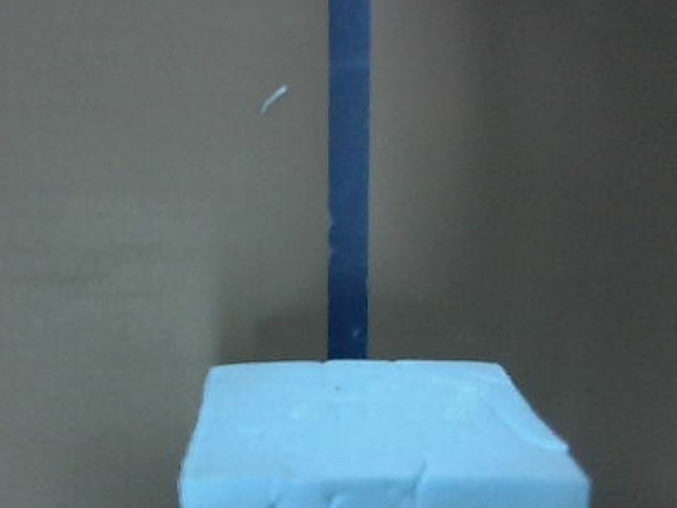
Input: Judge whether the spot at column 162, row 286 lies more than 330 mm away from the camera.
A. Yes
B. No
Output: B
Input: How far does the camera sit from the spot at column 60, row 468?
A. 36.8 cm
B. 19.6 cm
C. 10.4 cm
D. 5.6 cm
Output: B
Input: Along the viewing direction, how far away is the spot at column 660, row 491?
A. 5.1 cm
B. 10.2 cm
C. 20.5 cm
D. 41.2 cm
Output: C
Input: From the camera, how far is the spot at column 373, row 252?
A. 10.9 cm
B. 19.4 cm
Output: B
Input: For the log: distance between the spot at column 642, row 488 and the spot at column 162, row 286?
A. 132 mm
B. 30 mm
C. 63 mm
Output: A
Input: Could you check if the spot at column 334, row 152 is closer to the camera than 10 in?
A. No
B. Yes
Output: B
